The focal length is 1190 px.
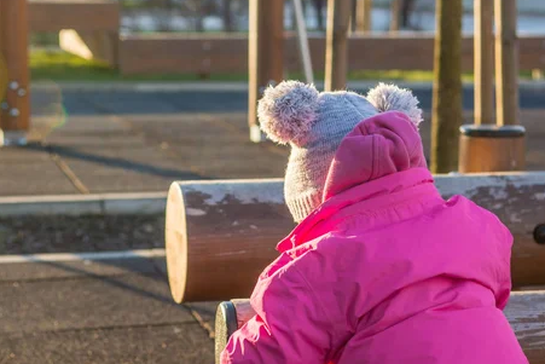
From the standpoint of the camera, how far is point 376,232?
7.94ft

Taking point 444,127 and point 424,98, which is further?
point 424,98

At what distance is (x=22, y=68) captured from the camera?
9.32m

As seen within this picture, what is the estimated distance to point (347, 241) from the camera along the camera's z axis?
2.40m

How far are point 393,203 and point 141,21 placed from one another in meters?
23.2

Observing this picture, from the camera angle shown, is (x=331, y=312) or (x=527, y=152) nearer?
(x=331, y=312)

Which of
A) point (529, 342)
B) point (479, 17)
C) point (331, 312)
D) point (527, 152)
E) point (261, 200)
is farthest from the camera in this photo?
point (527, 152)

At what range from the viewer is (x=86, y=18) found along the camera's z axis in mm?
14585

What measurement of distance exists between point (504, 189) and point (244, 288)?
949 mm

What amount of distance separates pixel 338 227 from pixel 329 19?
425 cm

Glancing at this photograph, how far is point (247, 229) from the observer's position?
3806 millimetres

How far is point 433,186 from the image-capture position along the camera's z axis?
8.47ft

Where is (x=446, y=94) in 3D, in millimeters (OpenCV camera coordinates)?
(909, -455, 6263)

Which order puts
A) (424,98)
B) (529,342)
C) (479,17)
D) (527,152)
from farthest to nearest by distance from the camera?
(424,98) > (527,152) > (479,17) > (529,342)

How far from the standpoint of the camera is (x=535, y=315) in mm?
3269

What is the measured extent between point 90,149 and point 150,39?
5.34 m

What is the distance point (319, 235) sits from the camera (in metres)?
2.54

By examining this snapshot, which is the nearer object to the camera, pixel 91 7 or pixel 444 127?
pixel 444 127

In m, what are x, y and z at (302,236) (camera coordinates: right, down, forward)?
(0.07, 0.12, 2.58)

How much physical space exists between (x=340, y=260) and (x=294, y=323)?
0.16 meters

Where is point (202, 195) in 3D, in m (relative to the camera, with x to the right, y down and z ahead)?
(-0.22, 0.04, 3.80)

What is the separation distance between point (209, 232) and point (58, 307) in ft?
5.47

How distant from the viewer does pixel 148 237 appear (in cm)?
653
